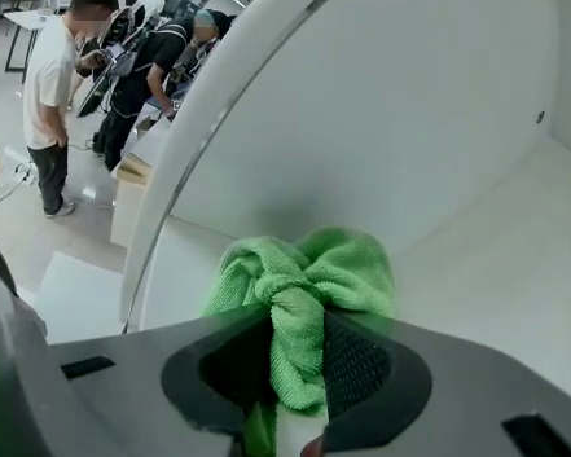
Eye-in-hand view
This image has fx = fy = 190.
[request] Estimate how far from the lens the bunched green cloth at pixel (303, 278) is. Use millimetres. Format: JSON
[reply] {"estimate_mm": 99}
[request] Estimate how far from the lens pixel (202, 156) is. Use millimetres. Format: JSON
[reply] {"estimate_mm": 93}
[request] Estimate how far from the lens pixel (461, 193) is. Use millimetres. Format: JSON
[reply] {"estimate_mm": 153}
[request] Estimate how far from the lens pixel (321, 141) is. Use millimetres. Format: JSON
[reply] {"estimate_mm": 97}
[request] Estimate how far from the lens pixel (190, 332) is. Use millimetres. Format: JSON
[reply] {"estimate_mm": 69}
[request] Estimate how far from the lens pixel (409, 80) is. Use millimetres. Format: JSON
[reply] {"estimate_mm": 73}
